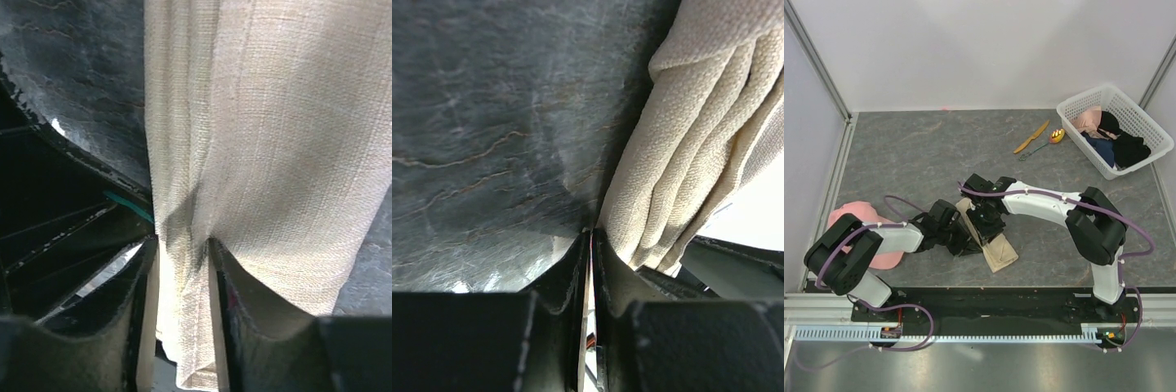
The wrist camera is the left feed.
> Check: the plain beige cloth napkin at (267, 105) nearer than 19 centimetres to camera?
yes
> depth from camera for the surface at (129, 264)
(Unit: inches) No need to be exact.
5 inches
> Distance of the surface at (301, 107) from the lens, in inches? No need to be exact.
5 inches
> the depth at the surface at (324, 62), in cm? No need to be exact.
11 centimetres
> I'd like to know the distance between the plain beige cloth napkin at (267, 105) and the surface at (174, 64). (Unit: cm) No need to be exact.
3 centimetres
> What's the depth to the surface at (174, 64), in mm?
119 millimetres
